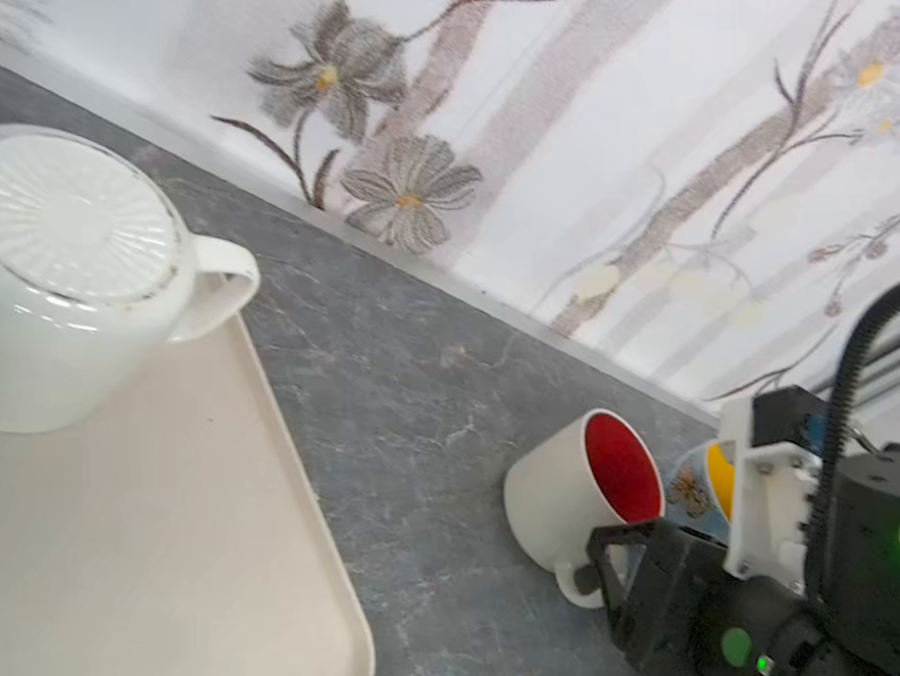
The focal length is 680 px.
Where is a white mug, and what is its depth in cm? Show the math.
Position in the image: (580, 486)
Edge pixels: (532, 557), (650, 454)
Span in the image = sqrt((650 - 532)^2 + (557 - 454)^2) = 157 px
True span ≈ 10.8 cm
Distance from the camera = focal length * true span / span in the image = 680 * 10.8 / 157 = 46.8 cm
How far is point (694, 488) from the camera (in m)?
0.46
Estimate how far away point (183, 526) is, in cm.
31.5
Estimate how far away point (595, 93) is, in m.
0.50
